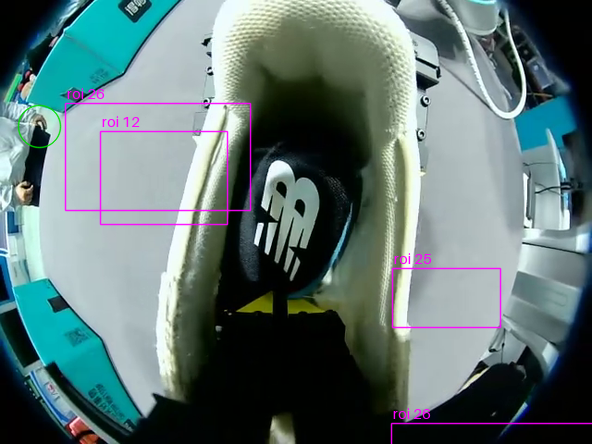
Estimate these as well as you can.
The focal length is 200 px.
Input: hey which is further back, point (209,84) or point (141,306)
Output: Point (141,306)
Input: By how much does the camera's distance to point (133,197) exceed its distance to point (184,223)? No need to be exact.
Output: About 86 millimeters
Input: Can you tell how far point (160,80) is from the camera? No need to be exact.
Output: About 136 millimeters
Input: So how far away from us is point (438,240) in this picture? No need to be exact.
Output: About 132 millimeters
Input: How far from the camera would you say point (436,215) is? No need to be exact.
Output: About 131 millimeters
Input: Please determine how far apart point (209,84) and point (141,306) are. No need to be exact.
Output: About 207 millimeters
